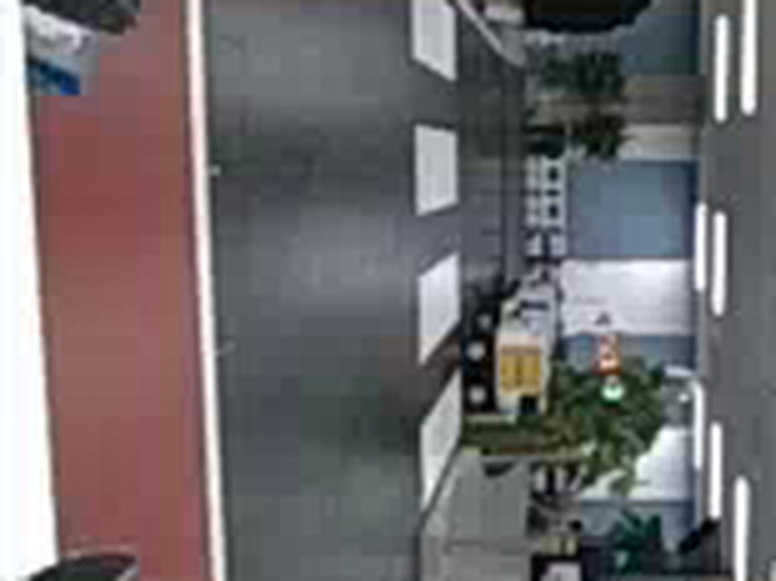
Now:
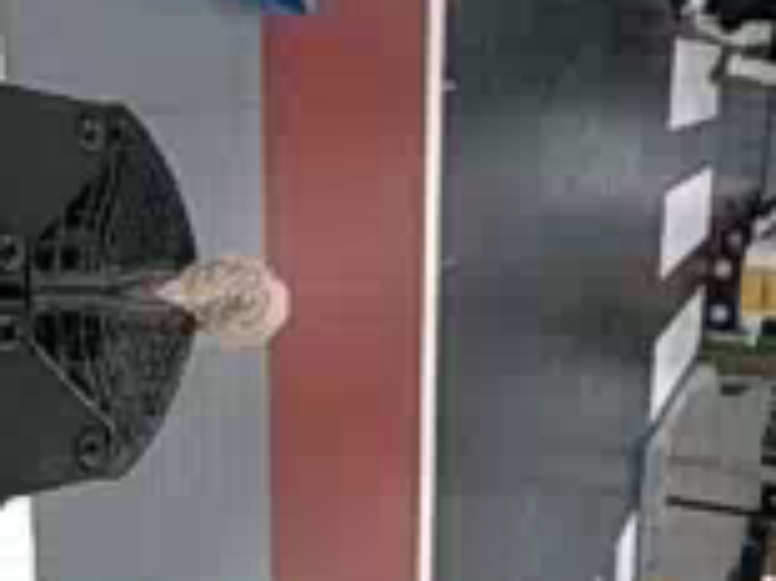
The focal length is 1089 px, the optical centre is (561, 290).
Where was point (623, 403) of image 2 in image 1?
[395, 497]
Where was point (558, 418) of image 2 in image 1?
[338, 508]
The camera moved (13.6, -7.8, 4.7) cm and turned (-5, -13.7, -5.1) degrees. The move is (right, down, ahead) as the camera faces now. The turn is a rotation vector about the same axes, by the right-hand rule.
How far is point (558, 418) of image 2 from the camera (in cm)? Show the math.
Match in image 1: (338, 508)
Lens distortion: small
Corrected for the turn = (338, 508) rotated by (5, 13.7, 5.1) degrees = (589, 398)
Parallax in x = 589 - 558 = 31 px
Pixels from centre = 589 - 561 = 28 px
Depth = (focal length × move right - pixels from centre × move ahead) / parallax = (1089 × 13.6 - 28 × 4.7) / 31 = (14810.4 - 131.6) / 31 = 14678.8 / 31 = 473.5 cm
